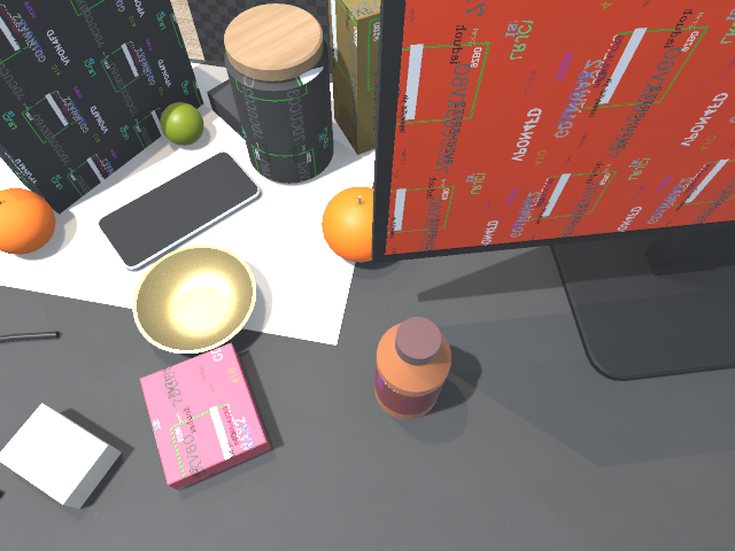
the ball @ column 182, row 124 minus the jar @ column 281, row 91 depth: 10.0cm
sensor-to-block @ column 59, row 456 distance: 40.4cm
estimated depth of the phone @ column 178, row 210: 53.5cm
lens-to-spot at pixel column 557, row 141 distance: 30.7cm
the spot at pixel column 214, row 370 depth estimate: 44.0cm
